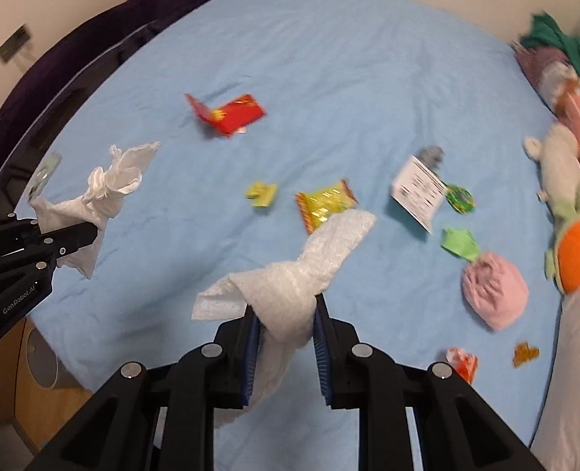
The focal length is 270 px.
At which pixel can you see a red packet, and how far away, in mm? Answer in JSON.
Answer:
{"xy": [230, 114], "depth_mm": 464}

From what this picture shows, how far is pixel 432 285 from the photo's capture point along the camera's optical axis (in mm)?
339

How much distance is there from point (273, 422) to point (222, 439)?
0.260 ft

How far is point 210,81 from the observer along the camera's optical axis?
0.52 metres

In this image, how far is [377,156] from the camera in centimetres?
41.3

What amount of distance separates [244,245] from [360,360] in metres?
0.32

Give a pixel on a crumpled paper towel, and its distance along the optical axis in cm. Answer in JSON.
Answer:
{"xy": [307, 276], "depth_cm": 10.9}

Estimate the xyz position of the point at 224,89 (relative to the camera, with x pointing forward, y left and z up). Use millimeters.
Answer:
(498, 141, 314)

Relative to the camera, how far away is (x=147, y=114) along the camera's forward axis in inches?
19.69

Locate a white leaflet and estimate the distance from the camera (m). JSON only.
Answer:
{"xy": [417, 190], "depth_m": 0.377}

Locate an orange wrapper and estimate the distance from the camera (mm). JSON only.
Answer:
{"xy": [463, 362], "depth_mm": 268}

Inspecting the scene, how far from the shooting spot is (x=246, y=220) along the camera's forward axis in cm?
38.8

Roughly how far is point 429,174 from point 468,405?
1.323ft

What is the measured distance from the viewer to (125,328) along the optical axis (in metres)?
0.34

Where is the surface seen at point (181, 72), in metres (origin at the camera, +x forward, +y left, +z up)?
(0.548, 0.278, 0.420)

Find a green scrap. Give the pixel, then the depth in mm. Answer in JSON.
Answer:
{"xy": [458, 242], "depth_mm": 336}

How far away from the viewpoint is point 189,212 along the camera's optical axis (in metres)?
0.40

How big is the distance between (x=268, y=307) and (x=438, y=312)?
32.3cm

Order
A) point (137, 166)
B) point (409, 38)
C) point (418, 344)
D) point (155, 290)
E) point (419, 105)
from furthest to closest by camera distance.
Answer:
point (409, 38), point (419, 105), point (155, 290), point (418, 344), point (137, 166)

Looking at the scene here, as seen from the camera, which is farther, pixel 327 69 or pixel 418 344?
pixel 327 69

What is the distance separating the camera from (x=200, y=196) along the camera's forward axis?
16.07 inches

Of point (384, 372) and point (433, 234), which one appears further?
point (433, 234)

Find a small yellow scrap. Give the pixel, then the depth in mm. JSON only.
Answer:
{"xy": [261, 193], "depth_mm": 386}
